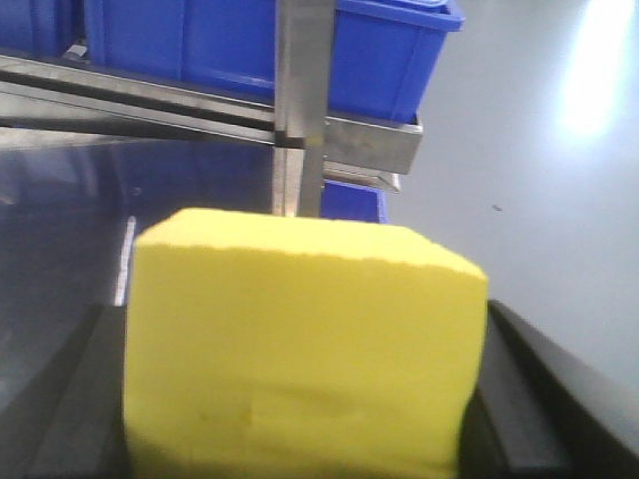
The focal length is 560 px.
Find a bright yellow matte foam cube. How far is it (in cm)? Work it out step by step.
Location: (300, 344)
Edge pixels: (126, 341), (480, 358)
Apparent span = √((480 − 126)² + (358 − 341)²) = 354 px
Real span ≈ 5.1 cm
Depth = focal length × real span / apparent span = 560 × 5.1 / 354 = 8.1 cm
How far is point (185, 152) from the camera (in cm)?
66.2
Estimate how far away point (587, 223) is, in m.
2.083
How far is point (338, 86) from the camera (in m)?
0.730
